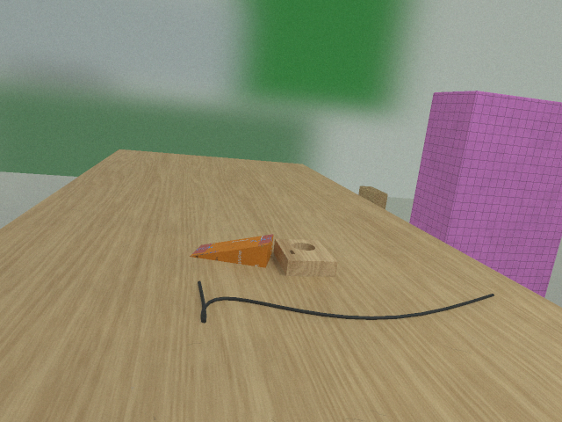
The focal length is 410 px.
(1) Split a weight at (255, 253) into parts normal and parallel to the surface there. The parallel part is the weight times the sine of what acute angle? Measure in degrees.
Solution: 90
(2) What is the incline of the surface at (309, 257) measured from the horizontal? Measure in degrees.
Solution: 2
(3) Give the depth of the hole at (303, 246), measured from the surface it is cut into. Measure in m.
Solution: 0.008
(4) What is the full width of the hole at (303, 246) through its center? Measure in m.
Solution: 0.027
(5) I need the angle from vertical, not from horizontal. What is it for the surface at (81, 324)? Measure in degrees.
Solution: 90
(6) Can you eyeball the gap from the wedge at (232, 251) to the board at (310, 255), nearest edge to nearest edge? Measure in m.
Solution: 0.004
